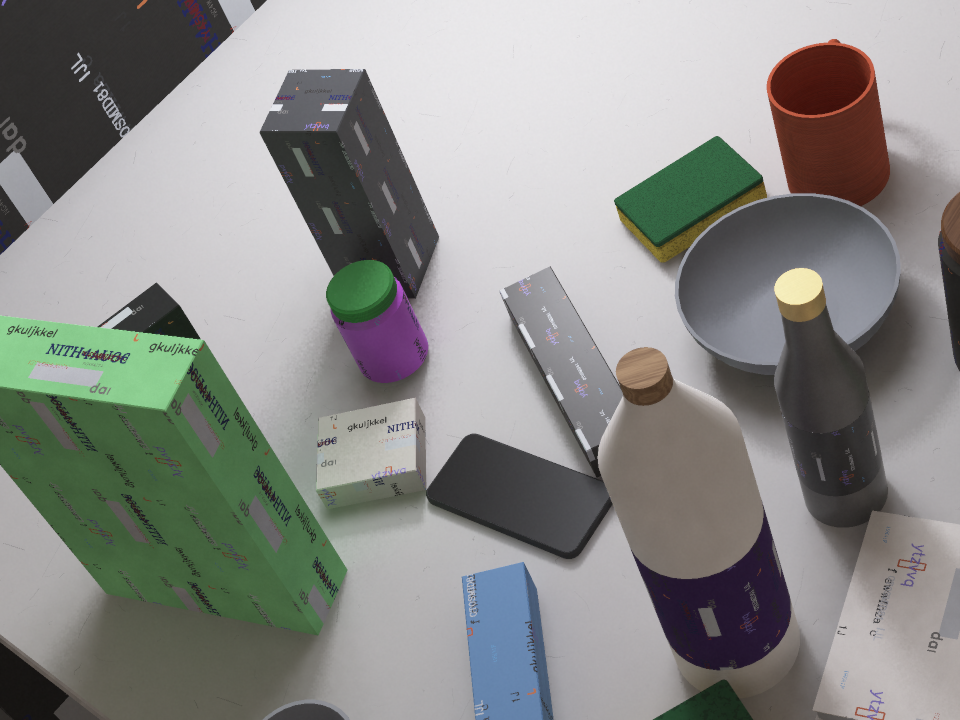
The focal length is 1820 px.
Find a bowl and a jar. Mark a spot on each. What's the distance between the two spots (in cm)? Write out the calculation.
Bowl: pixel (772, 246), depth ~ 145.8 cm
Jar: pixel (376, 321), depth ~ 144.5 cm
Difference in the image plane ~ 32.2 cm
Depth difference = 145.8 - 144.5 = 1.3 cm
Straight-line distance = sqrt(difference in the image plane**2 + depth difference**2) = sqrt(32.2**2 + 1.3**2) = 32.2 cm
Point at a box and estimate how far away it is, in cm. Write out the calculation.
Location: (371, 453)
Edges: (317, 464), (425, 442)
Size in pixels = sqrt((425 - 317)**2 + (464 - 442)**2) = 110 px
True size ~ 8.7 cm
Distance = focal length * true size / size in pixels = 1820 * 8.7 / 110 = 143.9 cm
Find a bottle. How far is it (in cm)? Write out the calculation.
Location: (826, 408)
Edges: (780, 408), (867, 386)
Size in pixels = sqrt((867 - 780)**2 + (408 - 386)**2) = 90 px
True size ~ 5.9 cm
Distance = focal length * true size / size in pixels = 1820 * 5.9 / 90 = 119.3 cm
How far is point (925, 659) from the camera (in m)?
1.20
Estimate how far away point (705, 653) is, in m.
1.20
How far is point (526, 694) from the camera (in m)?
1.24
